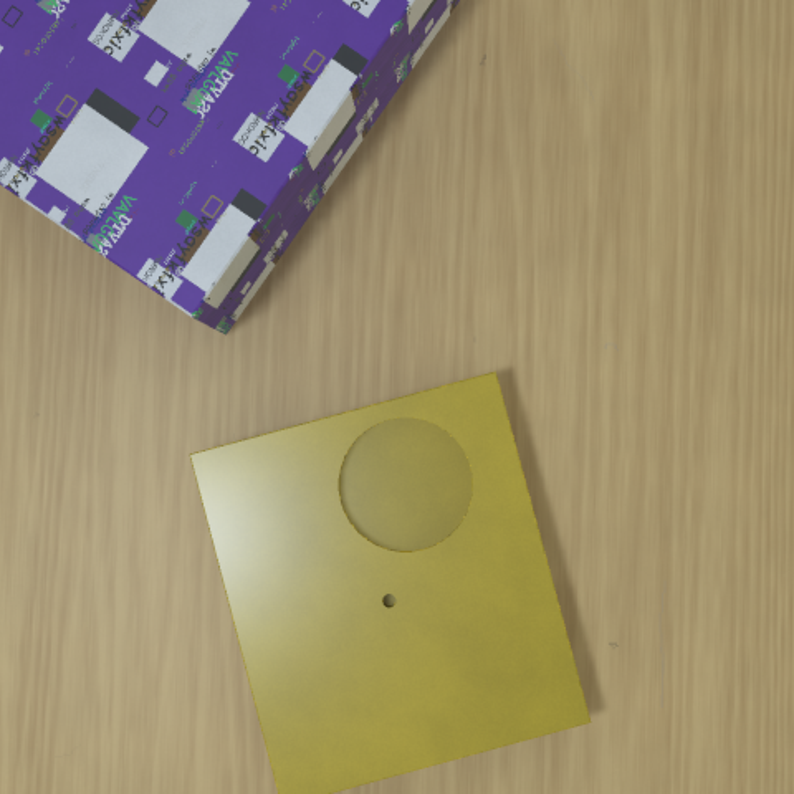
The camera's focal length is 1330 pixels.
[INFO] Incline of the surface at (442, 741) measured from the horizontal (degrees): 0 deg
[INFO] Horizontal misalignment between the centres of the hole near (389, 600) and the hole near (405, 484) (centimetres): 4 centimeters
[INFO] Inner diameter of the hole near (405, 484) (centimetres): 5 centimeters
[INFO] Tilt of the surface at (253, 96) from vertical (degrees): 90 deg
